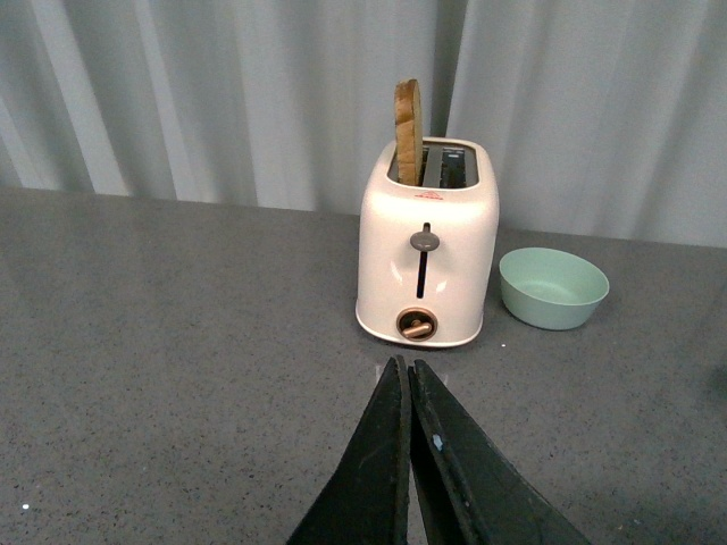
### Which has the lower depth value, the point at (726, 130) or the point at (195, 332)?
point at (195, 332)

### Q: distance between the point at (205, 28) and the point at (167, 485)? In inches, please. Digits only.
23.5

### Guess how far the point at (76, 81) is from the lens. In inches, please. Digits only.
27.2

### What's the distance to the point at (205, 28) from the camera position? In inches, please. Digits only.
25.1

